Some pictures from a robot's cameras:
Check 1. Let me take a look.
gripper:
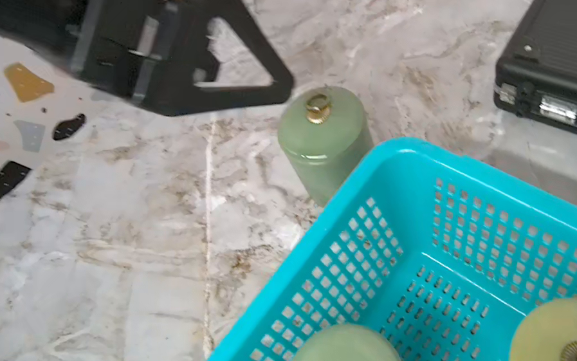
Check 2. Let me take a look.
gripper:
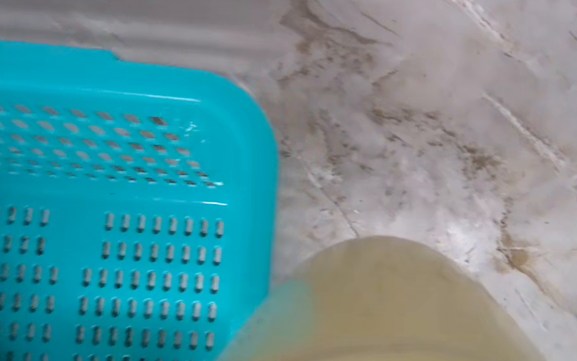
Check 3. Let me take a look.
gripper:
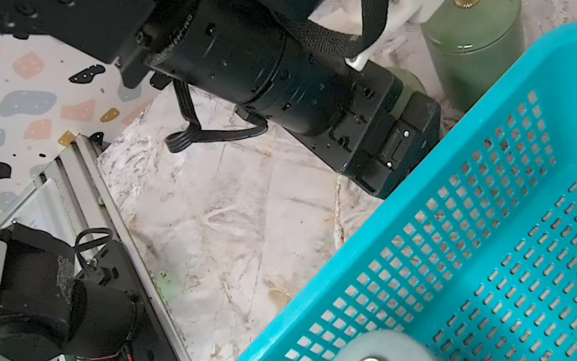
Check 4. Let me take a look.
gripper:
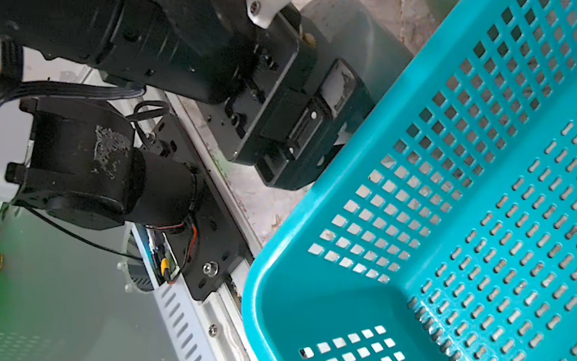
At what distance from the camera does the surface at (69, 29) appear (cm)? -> 18.1 cm
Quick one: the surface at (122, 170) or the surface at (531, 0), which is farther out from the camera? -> the surface at (122, 170)
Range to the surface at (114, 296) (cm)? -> 51.7 cm
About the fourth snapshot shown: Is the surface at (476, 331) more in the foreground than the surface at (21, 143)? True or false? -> true
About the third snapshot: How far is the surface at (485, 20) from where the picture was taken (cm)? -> 30.7 cm
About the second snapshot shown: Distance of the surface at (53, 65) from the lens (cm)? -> 18.2 cm
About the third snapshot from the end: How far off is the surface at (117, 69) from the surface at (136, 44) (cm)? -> 12.8 cm
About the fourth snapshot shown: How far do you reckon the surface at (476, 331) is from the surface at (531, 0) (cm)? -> 18.3 cm
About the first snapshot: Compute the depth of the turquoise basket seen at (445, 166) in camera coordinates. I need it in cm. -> 29.3 cm
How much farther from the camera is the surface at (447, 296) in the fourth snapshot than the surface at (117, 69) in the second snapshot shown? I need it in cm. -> 9.4 cm
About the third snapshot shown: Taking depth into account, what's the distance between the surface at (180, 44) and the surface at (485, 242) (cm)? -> 24.3 cm
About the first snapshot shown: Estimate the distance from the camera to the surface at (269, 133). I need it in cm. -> 52.6 cm
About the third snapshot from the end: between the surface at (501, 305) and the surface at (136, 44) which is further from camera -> the surface at (136, 44)
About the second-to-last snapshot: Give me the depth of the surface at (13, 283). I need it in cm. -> 38.3 cm
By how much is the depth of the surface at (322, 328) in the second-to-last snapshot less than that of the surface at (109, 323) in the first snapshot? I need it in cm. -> 18.7 cm
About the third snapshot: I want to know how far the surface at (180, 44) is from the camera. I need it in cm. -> 20.8 cm
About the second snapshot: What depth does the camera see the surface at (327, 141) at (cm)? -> 27.1 cm
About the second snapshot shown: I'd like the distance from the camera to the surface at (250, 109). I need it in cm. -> 16.9 cm
